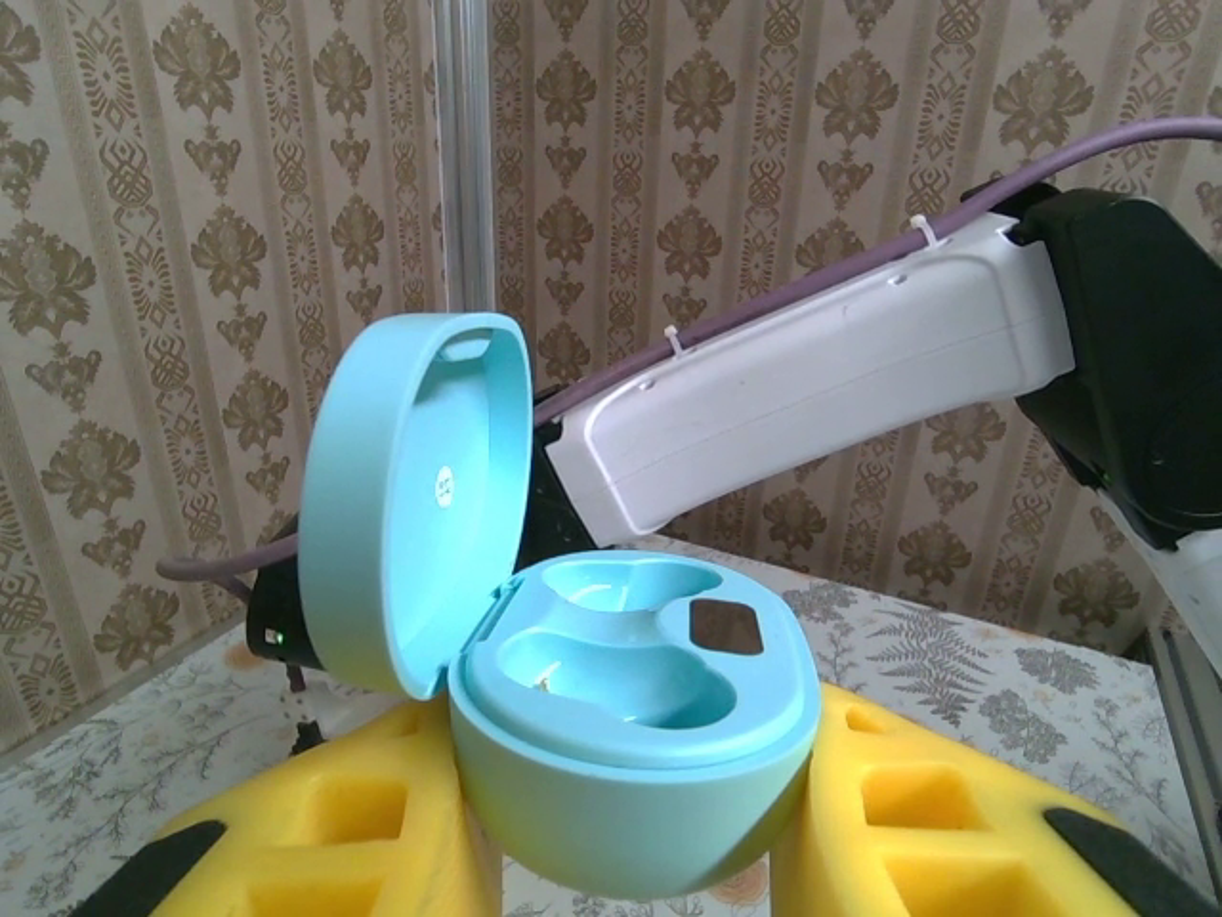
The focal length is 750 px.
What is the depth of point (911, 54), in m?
0.598
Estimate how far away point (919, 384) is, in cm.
25.9
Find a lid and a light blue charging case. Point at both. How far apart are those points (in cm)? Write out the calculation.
Lid: pixel (417, 463), depth ≈ 8.6 cm
Light blue charging case: pixel (631, 755), depth ≈ 6.2 cm
Offset in the image plane ≈ 3.4 cm
Depth offset = 8.6 - 6.2 = 2.4 cm
Distance = √(offset in the image plane² + depth offset²) = √(3.4² + 2.4²) = 4.2 cm
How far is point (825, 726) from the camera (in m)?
0.075
